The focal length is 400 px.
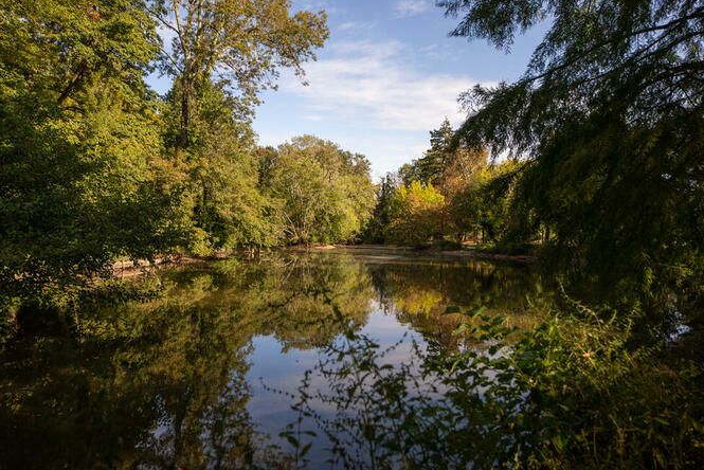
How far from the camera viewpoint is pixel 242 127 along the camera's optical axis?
858 inches

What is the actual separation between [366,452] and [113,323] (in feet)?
24.7

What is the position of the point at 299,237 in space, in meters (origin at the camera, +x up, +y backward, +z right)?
(-0.31, -48.07, -6.42)

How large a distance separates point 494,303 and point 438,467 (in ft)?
30.7

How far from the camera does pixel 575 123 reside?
359cm

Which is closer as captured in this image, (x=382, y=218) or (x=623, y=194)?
(x=623, y=194)

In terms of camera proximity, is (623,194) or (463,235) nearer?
(623,194)

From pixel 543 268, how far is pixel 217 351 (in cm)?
594

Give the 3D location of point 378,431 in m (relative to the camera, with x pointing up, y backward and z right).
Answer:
(-2.01, -4.06, 0.27)

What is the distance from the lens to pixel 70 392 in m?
5.30

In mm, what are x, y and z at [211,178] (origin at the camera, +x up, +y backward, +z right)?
(2845, -19872, -7064)

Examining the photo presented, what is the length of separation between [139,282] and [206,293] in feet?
9.37

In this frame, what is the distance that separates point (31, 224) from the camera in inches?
245

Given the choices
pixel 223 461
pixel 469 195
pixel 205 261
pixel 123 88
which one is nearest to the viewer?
pixel 223 461

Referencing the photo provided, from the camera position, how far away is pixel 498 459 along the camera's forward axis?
127 inches

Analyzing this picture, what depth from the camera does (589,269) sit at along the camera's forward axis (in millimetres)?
3116

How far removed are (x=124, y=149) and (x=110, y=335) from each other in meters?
8.45

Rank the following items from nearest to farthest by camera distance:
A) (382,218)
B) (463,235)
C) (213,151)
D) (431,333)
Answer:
(431,333), (213,151), (463,235), (382,218)

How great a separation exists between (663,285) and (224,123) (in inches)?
798

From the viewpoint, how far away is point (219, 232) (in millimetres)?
20790

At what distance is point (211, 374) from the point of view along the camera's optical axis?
6.17 meters

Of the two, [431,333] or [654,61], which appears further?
[431,333]

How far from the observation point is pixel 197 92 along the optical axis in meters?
18.9
